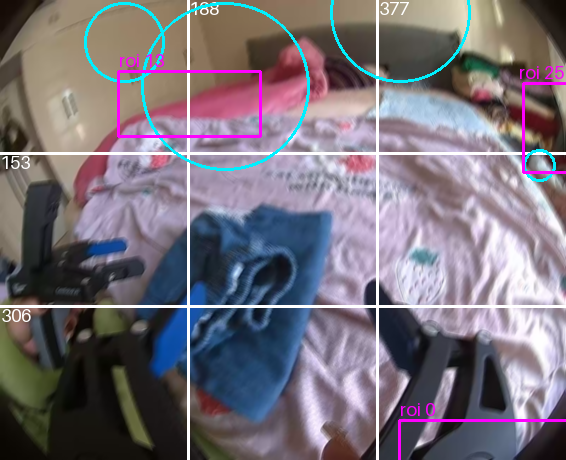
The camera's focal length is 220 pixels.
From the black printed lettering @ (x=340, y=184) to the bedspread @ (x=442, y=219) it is 7 in.
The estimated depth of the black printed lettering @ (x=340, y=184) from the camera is 13 in.
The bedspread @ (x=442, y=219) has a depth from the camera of 9 in.
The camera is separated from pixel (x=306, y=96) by 36 in.
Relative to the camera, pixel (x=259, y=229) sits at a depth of 10 in.
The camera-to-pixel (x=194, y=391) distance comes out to 6 in.
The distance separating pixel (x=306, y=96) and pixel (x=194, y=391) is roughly 44 in.
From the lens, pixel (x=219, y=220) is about 10 in away.
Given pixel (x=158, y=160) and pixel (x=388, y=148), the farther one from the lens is pixel (x=158, y=160).
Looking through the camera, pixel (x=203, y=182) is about 17 in away.
